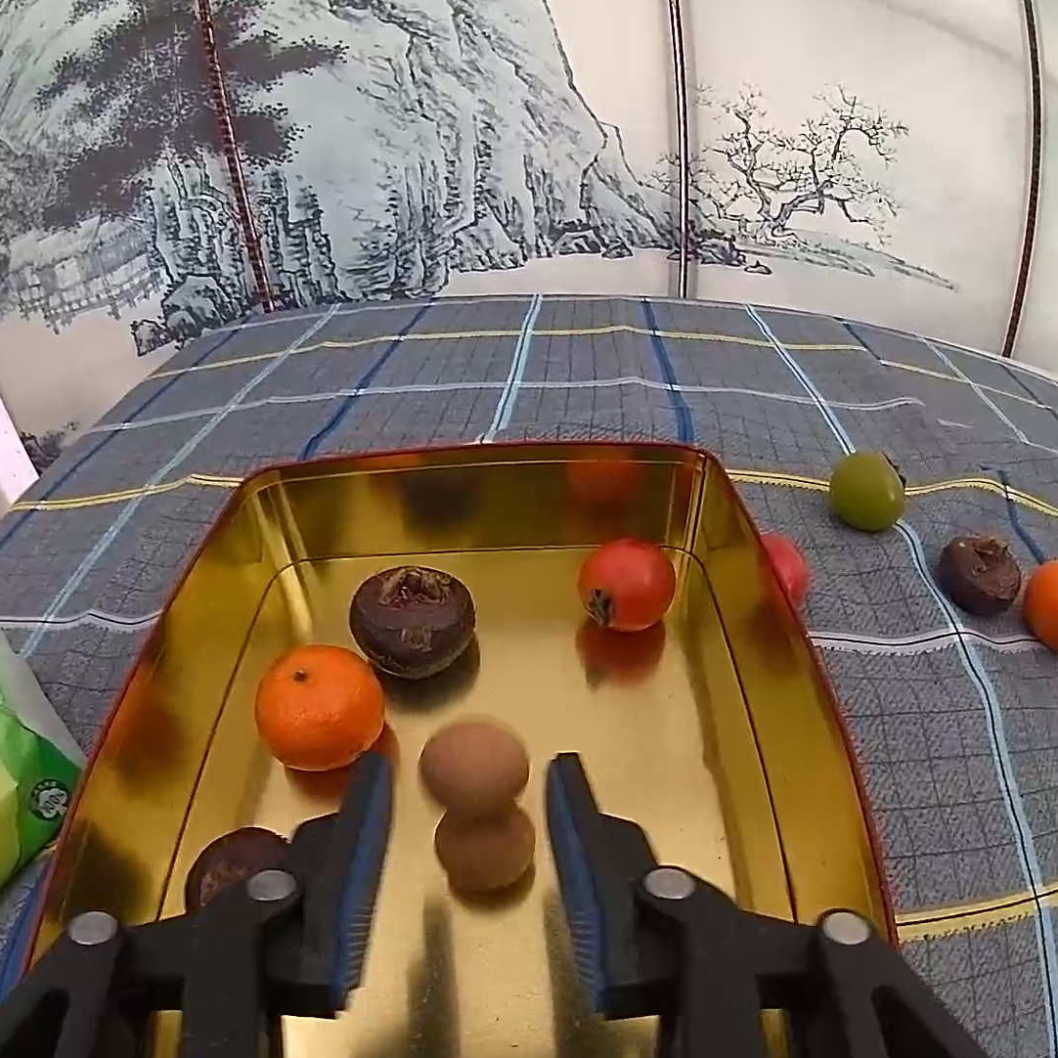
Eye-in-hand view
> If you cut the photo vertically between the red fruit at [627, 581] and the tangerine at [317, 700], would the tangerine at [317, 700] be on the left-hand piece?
yes
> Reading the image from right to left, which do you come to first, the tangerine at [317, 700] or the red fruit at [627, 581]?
the red fruit
